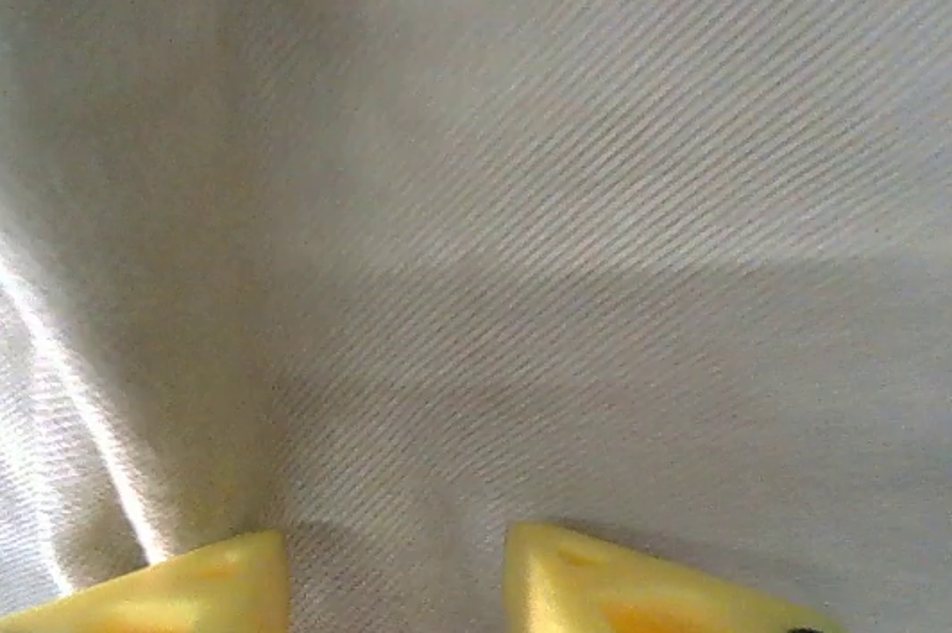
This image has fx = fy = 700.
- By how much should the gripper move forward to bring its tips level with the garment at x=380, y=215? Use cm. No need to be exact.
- It's 2 centimeters.
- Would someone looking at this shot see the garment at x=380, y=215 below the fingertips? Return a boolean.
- False.
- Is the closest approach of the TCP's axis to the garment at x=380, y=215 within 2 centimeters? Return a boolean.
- false
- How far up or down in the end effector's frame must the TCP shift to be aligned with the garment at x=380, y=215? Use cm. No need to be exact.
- Go 4 centimeters up.
